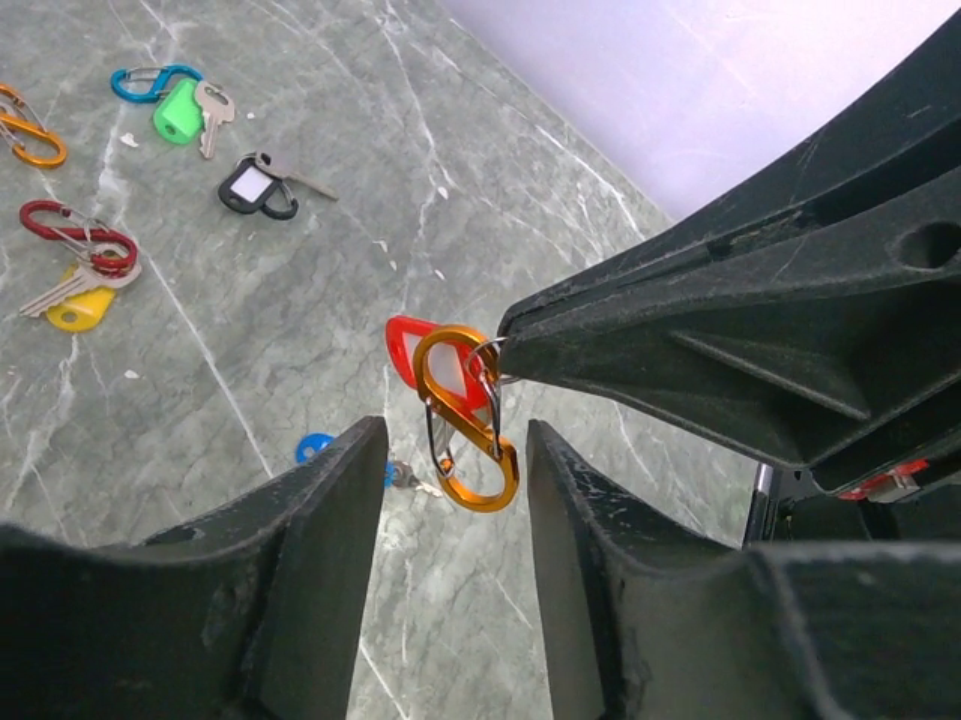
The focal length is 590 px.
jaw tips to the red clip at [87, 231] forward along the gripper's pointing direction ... 0.135m.
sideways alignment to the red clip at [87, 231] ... 0.183m left.
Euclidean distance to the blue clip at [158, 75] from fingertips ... 0.332m.
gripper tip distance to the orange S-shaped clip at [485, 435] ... 0.006m.
